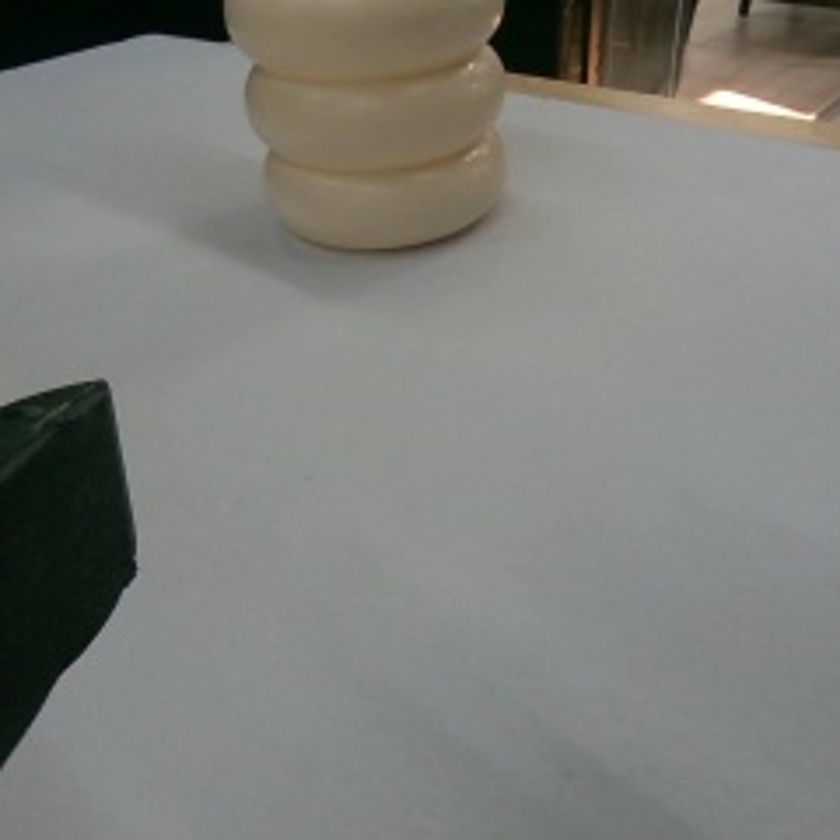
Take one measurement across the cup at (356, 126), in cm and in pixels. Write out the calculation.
Real size ≈ 9.2 cm
Opposite edges: (253, 126), (495, 126)
Size in the image = 495 - 253 = 242 px
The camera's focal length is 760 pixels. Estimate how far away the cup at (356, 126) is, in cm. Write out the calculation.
Depth = focal length * real size / size in the image = 760 * 9.2 / 242 = 28.9 cm
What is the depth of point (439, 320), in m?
0.264
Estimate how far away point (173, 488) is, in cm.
20.5
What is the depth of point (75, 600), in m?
0.079
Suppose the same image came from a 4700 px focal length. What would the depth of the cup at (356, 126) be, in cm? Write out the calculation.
Depth = focal length * real size / size in the image = 4700 * 9.2 / 242 = 178.7 cm
